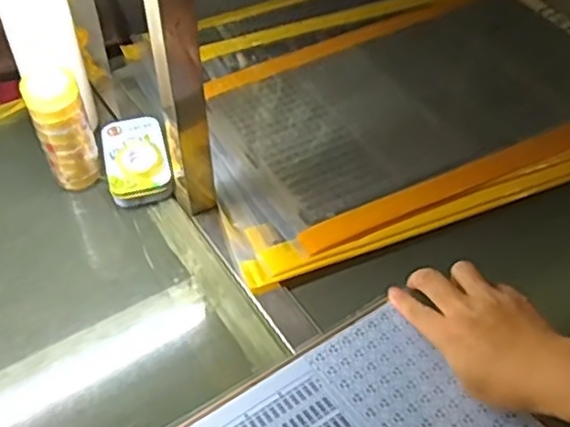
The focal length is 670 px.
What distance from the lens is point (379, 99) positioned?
789 millimetres

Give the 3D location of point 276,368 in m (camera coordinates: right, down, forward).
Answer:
(-0.007, 0.126, 0.536)

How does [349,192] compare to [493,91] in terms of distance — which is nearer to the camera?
[349,192]

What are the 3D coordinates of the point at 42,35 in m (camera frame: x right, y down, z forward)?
(-0.238, -0.175, 0.650)

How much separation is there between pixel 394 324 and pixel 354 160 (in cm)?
20.7

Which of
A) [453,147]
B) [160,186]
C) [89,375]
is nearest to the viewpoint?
[89,375]

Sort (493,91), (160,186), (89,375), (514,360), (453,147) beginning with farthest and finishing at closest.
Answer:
1. (493,91)
2. (453,147)
3. (160,186)
4. (89,375)
5. (514,360)

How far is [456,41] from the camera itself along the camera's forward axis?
87.1 centimetres

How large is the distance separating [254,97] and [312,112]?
6.8cm

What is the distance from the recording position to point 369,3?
922 millimetres

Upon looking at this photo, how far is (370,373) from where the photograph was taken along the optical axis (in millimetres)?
534

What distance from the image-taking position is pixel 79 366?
0.537 m

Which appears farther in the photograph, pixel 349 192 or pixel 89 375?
pixel 349 192

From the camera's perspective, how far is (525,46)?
85.1 cm

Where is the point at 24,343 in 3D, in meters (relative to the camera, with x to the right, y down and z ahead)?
(-0.226, 0.112, 0.555)

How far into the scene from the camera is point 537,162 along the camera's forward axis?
691 mm

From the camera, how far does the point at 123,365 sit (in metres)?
0.538

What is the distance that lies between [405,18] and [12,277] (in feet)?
1.904

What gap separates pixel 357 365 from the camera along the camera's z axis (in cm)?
53.8

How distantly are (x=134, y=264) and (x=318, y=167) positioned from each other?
0.712 ft

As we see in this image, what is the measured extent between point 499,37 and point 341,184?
0.333m

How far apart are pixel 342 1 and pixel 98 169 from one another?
0.434 m

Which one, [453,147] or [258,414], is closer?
[258,414]
